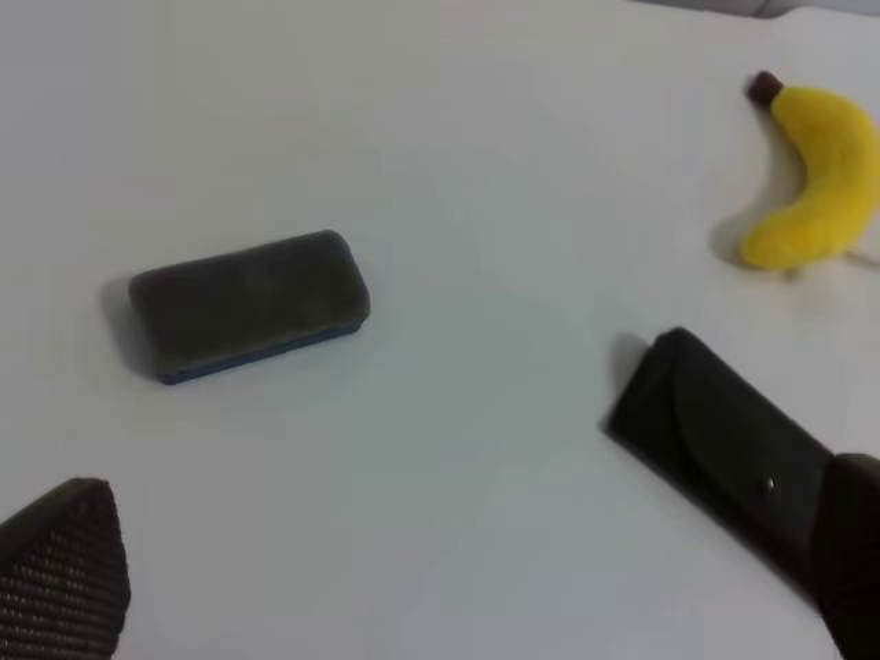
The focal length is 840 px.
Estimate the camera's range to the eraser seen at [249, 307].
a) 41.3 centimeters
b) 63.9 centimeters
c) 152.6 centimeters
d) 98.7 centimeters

a

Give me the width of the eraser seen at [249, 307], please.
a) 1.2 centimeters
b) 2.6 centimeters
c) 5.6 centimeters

c

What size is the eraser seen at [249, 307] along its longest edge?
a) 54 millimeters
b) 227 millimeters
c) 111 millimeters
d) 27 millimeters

c

